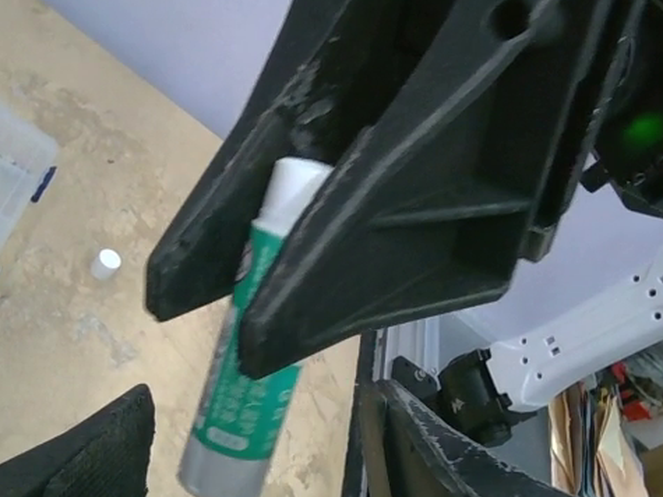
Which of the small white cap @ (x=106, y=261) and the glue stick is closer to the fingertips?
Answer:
the glue stick
